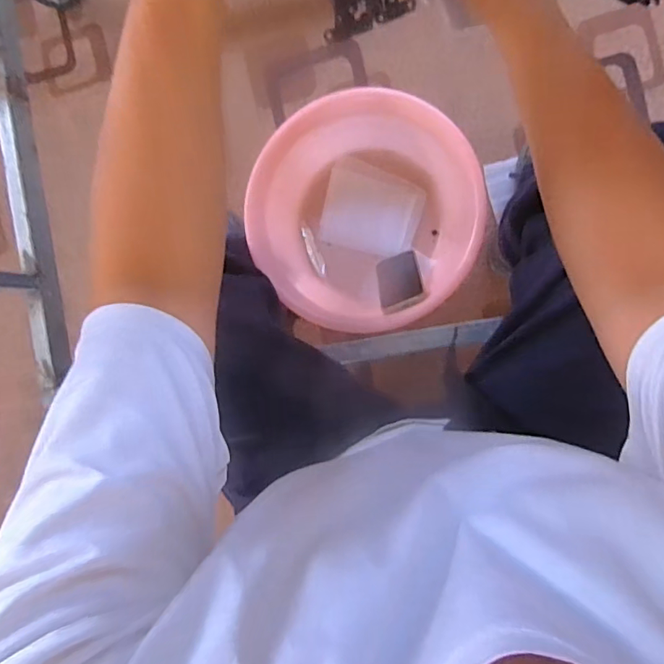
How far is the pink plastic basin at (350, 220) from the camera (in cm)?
81.0
